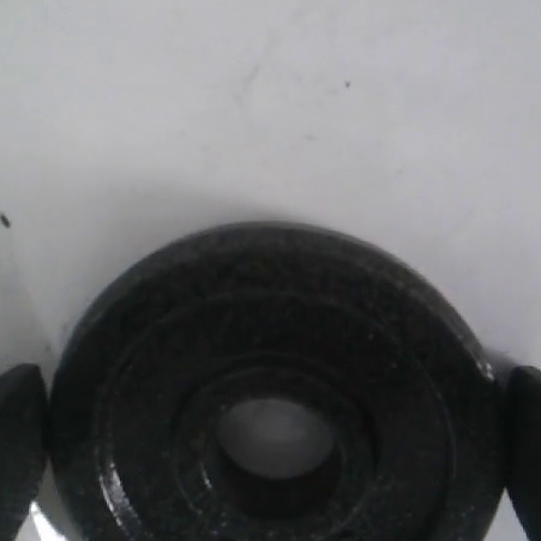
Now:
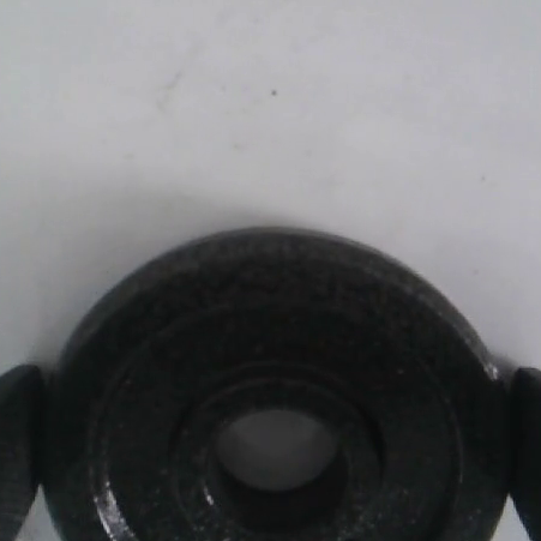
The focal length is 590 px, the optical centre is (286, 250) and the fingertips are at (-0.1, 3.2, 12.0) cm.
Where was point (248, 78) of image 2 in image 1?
[320, 76]
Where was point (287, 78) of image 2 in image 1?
[357, 73]
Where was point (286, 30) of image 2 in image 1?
[358, 30]
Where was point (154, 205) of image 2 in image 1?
[225, 198]
